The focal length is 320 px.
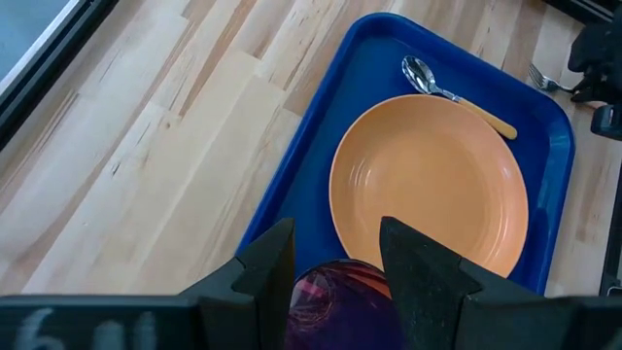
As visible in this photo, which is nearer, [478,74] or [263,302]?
[263,302]

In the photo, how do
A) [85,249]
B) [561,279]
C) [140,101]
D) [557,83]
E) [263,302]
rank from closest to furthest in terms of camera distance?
[263,302], [85,249], [140,101], [561,279], [557,83]

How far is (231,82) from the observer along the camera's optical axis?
390 millimetres

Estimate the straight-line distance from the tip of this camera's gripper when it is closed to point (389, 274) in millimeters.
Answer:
22

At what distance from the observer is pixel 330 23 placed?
0.434 meters

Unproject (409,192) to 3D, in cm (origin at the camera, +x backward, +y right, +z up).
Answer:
(-39.7, 12.2, -1.9)

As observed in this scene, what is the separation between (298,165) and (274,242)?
300 millimetres

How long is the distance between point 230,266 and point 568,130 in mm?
538

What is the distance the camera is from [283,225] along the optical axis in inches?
3.87

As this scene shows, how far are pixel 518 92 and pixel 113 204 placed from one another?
21.55 inches

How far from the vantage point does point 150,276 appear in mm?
330

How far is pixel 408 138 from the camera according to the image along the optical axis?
409mm

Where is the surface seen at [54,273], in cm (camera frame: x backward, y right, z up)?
(-31.4, -26.1, -9.7)

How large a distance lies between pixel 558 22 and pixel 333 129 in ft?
1.447

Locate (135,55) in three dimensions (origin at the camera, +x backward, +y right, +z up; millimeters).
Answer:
(-375, -213, 146)

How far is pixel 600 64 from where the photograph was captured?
36.7cm

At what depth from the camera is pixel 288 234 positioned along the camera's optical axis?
0.089 m

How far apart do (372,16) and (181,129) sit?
29.1cm

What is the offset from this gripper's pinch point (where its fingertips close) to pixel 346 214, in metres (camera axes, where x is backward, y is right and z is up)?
(-0.250, 0.028, -0.023)

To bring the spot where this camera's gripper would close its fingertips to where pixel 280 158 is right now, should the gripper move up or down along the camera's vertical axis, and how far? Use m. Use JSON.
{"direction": "up", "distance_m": 0.042}

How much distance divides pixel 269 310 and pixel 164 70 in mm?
388

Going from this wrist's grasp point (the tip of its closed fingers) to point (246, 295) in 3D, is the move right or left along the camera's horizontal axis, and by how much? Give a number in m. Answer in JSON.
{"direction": "left", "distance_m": 0.022}

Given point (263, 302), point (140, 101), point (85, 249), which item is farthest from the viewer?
point (140, 101)

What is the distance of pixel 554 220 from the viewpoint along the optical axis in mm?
411

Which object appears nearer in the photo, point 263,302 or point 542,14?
point 263,302

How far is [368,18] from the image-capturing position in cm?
42.0

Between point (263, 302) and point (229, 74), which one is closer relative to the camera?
point (263, 302)
